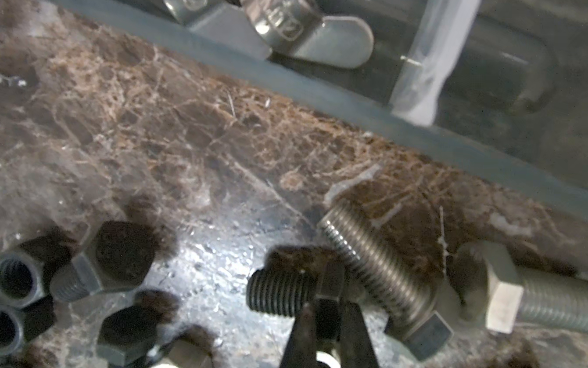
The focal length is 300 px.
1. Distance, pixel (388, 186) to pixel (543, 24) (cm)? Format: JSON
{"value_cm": 7.1}
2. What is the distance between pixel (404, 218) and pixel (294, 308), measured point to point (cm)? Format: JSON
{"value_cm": 4.8}
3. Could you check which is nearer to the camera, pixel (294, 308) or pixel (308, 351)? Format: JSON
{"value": "pixel (308, 351)"}
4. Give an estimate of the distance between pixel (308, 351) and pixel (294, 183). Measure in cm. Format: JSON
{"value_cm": 5.1}
